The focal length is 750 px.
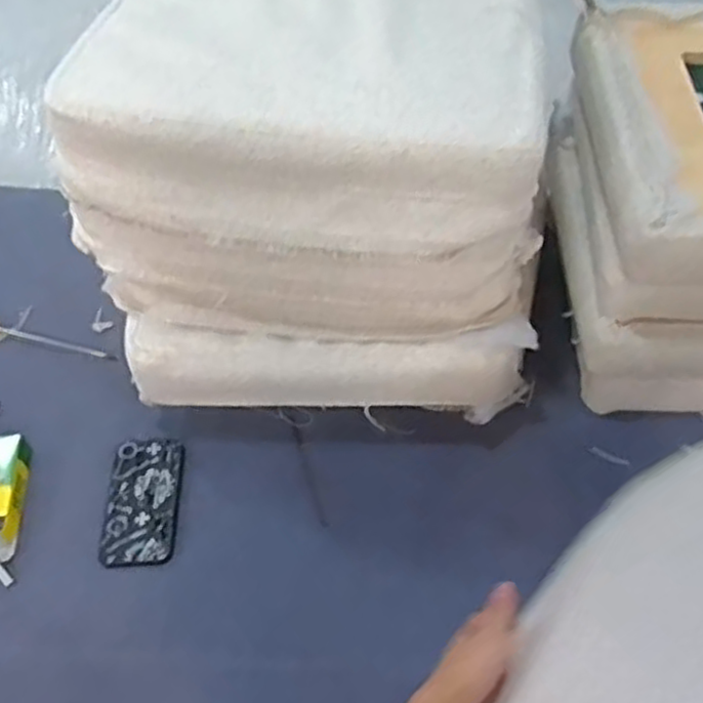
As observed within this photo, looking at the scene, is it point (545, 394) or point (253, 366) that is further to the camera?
point (545, 394)

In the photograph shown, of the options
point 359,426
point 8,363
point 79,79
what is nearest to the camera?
point 79,79

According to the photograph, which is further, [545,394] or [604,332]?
[545,394]

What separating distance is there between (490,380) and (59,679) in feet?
1.85

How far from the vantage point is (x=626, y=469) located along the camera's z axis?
908 mm

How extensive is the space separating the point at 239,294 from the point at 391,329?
17.6cm

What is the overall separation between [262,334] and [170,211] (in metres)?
0.16

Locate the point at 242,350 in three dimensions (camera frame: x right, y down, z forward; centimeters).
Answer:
(-11.7, 0.3, 84.6)

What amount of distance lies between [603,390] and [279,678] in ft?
1.69

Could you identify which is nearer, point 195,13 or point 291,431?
point 195,13

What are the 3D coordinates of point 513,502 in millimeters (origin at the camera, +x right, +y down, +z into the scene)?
(202, 187, 888)

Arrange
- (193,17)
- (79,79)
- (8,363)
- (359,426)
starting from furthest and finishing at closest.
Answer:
(8,363) > (359,426) > (193,17) > (79,79)

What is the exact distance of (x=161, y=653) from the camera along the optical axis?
79.3 cm

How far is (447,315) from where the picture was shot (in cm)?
84.8

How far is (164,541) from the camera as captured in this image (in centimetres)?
87.5

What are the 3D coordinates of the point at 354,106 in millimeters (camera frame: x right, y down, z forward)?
(6, -225, 718)

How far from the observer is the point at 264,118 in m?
0.71

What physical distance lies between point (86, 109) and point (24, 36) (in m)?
1.41

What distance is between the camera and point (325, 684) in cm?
76.7

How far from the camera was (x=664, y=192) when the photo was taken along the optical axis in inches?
29.33

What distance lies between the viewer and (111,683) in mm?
770

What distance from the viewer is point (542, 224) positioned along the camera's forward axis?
1185 millimetres

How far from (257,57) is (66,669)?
64.9 cm
